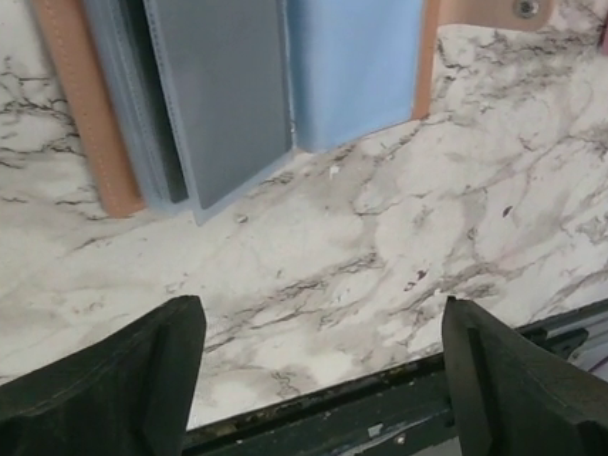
Which one is more in the foreground, point 17,105 or point 156,208? -> point 17,105
How far back from the lens is point 183,12? -> 0.170 meters
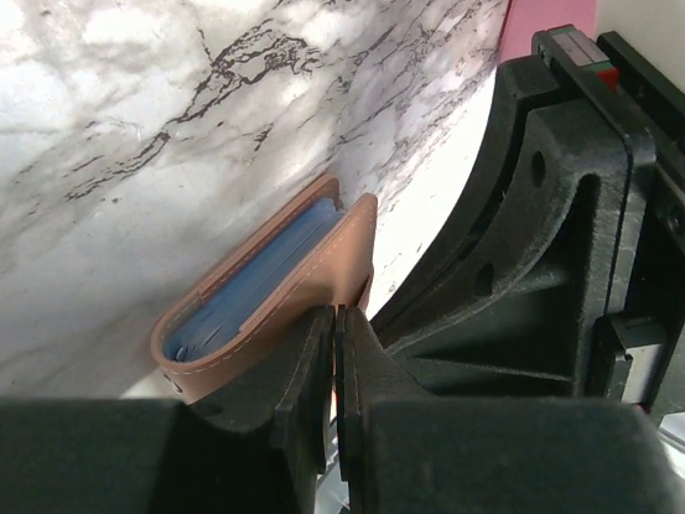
Which one is more in the foreground, point 344,66 or point 626,440? -> point 626,440
How far back from the lens is point 499,227? -> 0.118 meters
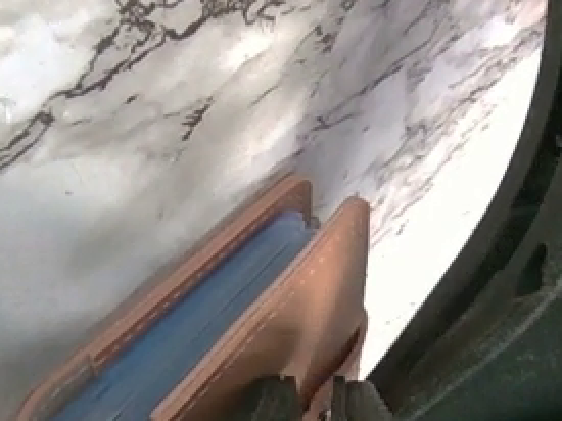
Which one is more in the foreground, point 3,121 or point 526,321? -> point 3,121
How far back from the lens is point 244,315? -> 0.134 meters
